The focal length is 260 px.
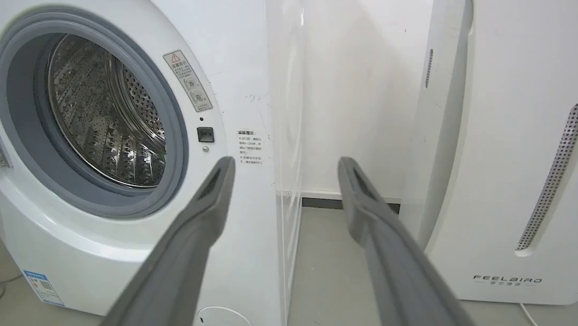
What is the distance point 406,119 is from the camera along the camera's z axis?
31.32 inches

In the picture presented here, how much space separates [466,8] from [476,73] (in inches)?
3.99

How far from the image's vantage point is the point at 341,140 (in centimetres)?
86.3

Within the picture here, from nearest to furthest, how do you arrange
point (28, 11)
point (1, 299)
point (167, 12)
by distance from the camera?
point (167, 12) → point (28, 11) → point (1, 299)

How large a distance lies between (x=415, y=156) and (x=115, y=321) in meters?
0.67

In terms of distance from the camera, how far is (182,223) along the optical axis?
78mm

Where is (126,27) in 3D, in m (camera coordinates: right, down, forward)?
(-0.203, -0.169, 0.308)

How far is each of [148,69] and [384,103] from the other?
66.2 cm

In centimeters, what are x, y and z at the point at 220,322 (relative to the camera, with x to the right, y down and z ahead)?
(-13.5, 31.5, 52.2)

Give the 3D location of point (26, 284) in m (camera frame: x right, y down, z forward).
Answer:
(-0.736, 0.341, 0.693)

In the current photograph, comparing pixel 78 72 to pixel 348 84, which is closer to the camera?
pixel 78 72

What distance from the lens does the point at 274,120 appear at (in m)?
0.33

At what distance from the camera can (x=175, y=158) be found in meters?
0.38

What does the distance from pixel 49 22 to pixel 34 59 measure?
0.438ft

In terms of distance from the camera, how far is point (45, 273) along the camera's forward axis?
0.55m

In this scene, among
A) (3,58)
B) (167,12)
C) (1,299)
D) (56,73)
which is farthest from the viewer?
(1,299)

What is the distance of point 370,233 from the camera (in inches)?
3.33

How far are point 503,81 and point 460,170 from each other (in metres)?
0.16

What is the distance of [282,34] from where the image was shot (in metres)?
0.35

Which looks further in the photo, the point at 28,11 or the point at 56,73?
the point at 56,73

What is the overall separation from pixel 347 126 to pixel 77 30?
703 mm

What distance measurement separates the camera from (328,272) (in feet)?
2.42
